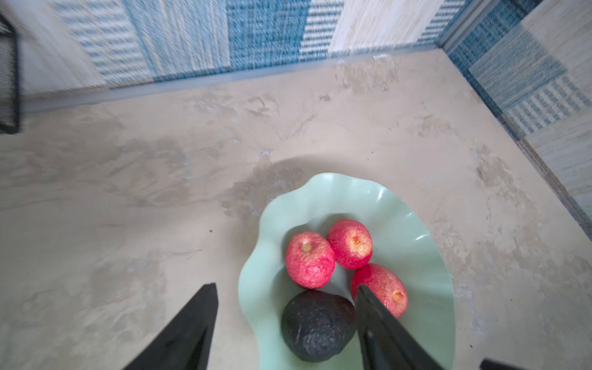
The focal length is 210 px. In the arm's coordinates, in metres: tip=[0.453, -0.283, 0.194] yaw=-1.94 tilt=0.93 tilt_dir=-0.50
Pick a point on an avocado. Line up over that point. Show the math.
Avocado: pixel (319, 314)
Where the gripper would land: (261, 292)
Gap right in the image ≈ 0.054 m
Gap up in the image ≈ -0.017 m
Image right, in the arm's axes = (cos(yaw), sin(yaw)) = (cos(-1.94), sin(-1.94)) = (-0.361, -0.933)
Image up, in the arm's axes = (-sin(yaw), cos(yaw)) = (0.933, -0.361)
Move = gap right × image right + gap up × image up = 0.054 × (-0.361, -0.933) + (-0.017) × (0.933, -0.361) = (-0.035, -0.044) m
Target = tip + move = (0.453, -0.283) + (-0.035, -0.044) = (0.418, -0.327) m
Distance to move = √((-0.035)² + (-0.044)²) = 0.056 m
Lined up already (within 0.02 m)? 0.056 ≥ 0.02, so no
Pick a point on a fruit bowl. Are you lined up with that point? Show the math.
Fruit bowl: pixel (336, 197)
Where the gripper would land: (261, 292)
Gap right in the image ≈ 0.090 m
Gap up in the image ≈ 0.099 m
Image right, in the arm's axes = (cos(yaw), sin(yaw)) = (cos(-1.94), sin(-1.94)) = (-0.361, -0.933)
Image up, in the arm's axes = (-sin(yaw), cos(yaw)) = (0.933, -0.361)
Move = gap right × image right + gap up × image up = 0.090 × (-0.361, -0.933) + 0.099 × (0.933, -0.361) = (0.060, -0.120) m
Target = tip + move = (0.453, -0.283) + (0.060, -0.120) = (0.513, -0.403) m
Distance to move = √(0.060² + (-0.120)²) = 0.134 m
Lined up (within 0.02 m)? 0.134 ≥ 0.02, so no
